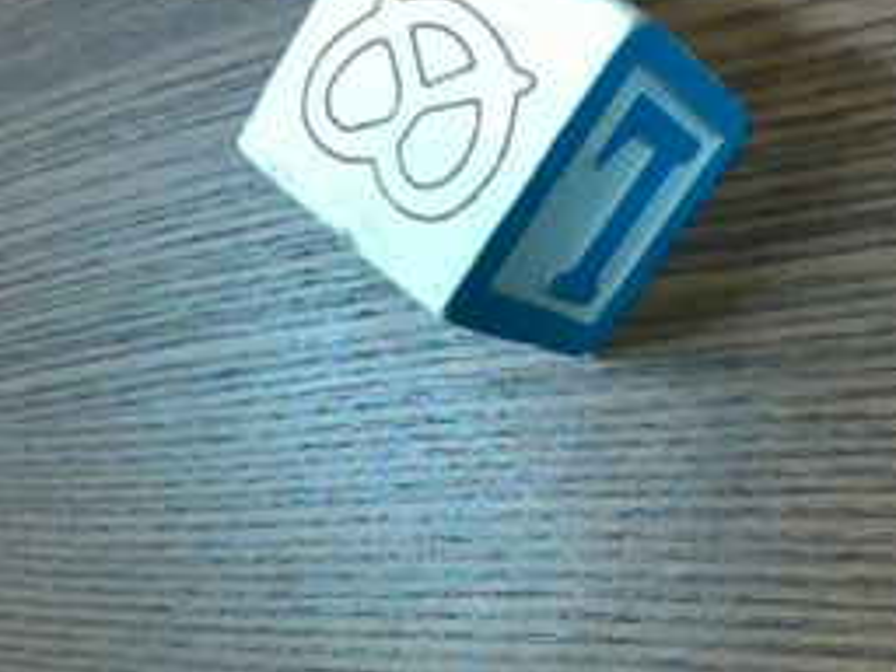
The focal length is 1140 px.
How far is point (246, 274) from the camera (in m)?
0.147
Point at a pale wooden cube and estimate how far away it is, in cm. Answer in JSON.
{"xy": [495, 124], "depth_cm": 9.3}
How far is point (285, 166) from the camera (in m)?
0.105
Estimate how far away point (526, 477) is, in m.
0.124
